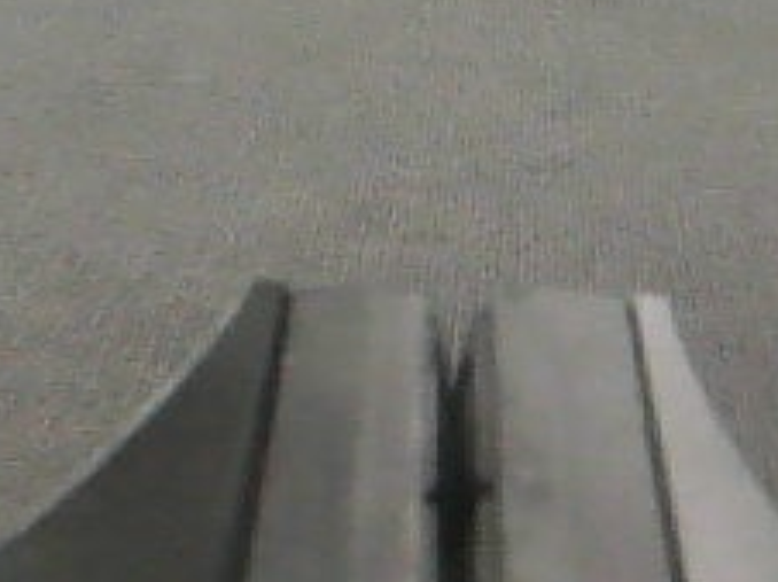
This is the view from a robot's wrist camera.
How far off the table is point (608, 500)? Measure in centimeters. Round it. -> 15
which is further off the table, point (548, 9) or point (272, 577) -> point (272, 577)
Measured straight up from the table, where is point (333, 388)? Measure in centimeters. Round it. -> 15
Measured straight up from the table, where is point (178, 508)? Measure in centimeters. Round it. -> 16
